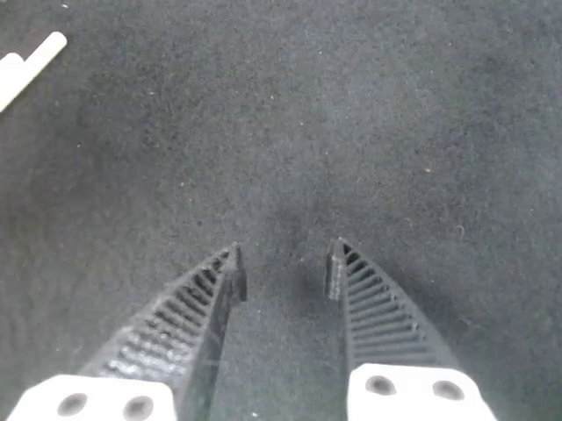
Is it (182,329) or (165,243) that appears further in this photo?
(165,243)

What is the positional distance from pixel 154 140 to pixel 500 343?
0.143 m

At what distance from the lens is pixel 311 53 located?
153 millimetres

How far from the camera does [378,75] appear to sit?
0.491ft

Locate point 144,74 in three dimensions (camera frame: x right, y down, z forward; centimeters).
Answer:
(-5.2, -5.1, 15.7)

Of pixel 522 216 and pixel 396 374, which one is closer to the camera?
pixel 396 374

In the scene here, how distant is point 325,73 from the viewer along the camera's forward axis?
151 mm

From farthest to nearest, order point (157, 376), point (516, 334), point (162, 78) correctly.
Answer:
point (162, 78)
point (516, 334)
point (157, 376)

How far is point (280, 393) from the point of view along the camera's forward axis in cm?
13.9

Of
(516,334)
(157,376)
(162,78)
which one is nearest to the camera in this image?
(157,376)

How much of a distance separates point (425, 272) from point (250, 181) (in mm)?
70

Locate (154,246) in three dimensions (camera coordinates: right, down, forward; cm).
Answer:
(-4.5, 1.6, 14.8)

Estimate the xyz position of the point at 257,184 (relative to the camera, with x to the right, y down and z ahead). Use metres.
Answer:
(-0.007, -0.007, 0.148)

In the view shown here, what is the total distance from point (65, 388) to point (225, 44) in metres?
0.129

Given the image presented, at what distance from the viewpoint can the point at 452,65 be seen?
148 millimetres

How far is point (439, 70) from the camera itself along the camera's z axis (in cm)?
14.8

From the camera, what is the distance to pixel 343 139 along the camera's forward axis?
0.148m

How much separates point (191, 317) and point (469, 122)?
11.8 cm

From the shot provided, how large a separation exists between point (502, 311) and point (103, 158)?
0.507 ft

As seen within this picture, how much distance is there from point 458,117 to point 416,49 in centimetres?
3.0

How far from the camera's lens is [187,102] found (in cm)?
15.4

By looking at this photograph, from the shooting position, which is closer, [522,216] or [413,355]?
[413,355]

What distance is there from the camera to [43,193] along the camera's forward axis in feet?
0.504
